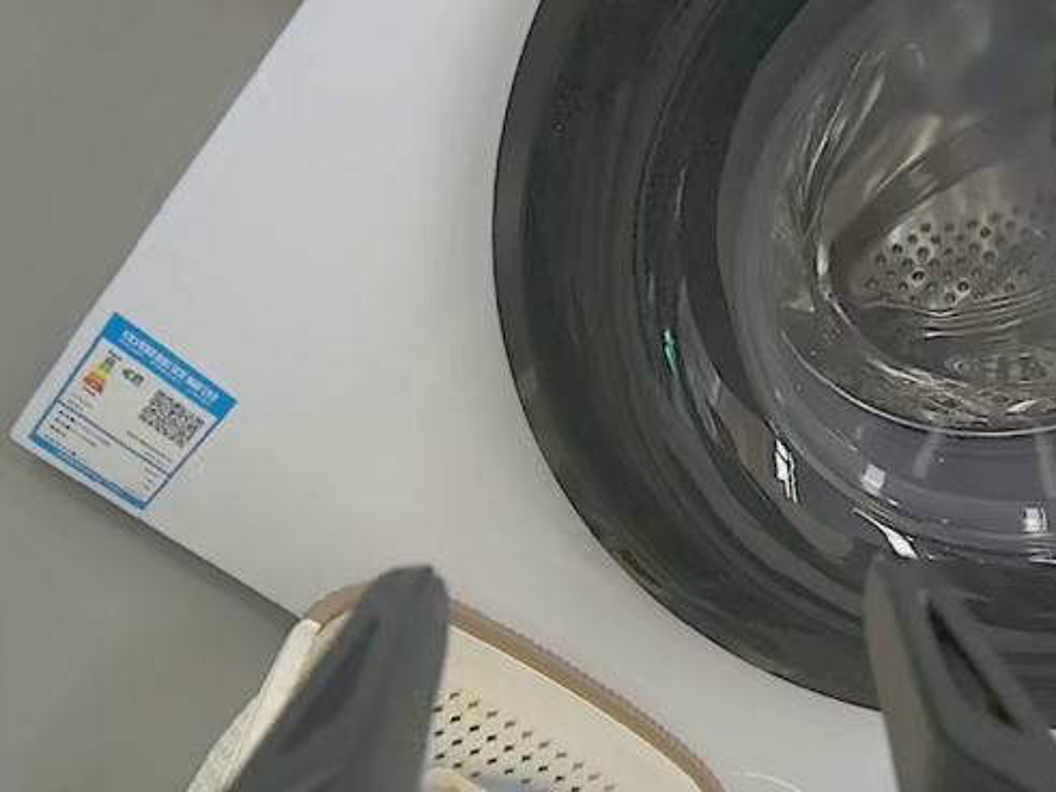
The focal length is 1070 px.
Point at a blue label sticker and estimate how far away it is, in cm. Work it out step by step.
Pixel: (138, 405)
Edge pixels: (70, 374), (186, 460)
Size in pixels = sqrt((186 - 70)^2 + (460 - 374)^2) = 144 px
Physical size ≈ 6.7 cm
Distance = focal length * physical size / size in pixels = 1070 * 6.7 / 144 = 49.8 cm
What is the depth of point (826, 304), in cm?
50.2
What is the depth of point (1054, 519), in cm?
54.3
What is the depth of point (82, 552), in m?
0.551
